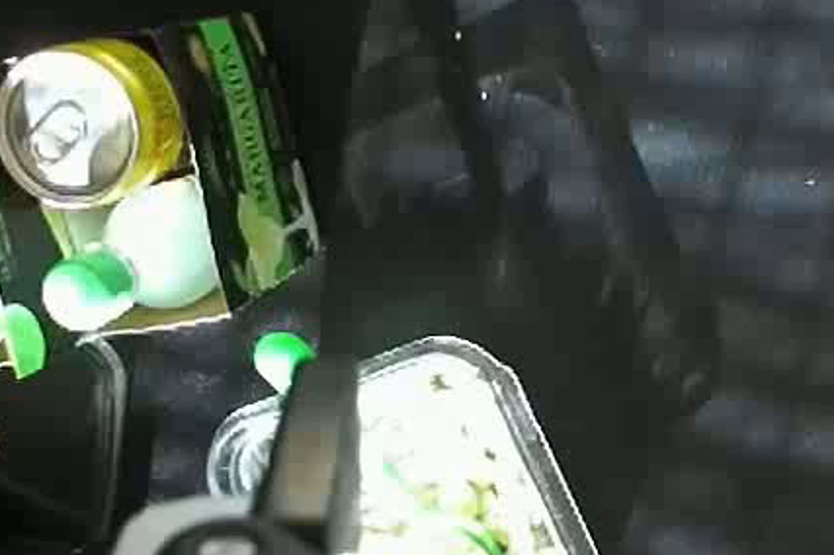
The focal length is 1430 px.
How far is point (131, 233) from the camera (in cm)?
52.3
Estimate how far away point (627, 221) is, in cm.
61.8
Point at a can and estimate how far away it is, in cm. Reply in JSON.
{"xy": [90, 137], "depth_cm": 49.8}
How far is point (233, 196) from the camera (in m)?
0.559
